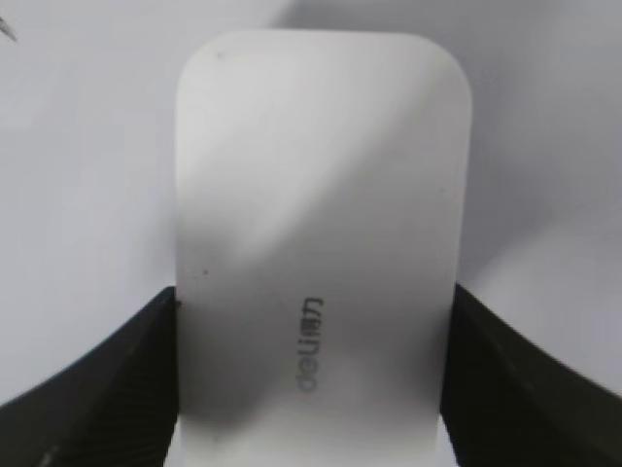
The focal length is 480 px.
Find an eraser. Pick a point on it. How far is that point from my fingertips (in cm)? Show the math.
Where the fingertips would meet: pixel (308, 315), depth ≈ 12.1 cm
Eraser: pixel (316, 224), depth ≈ 9.9 cm
Forward = object depth - fingertip depth = 9.9 - 12.1 = -2.2 cm
Right of the fingertips ≈ 0.2 cm
Down from the fingertips ≈ -2.4 cm
Distance = sqrt(forward^2 + right^2 + down^2) = sqrt((-2.2)^2 + 0.2^2 + (-2.4)^2) = 3.3 cm
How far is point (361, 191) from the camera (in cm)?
9.7
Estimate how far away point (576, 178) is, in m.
0.155
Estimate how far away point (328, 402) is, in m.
0.104
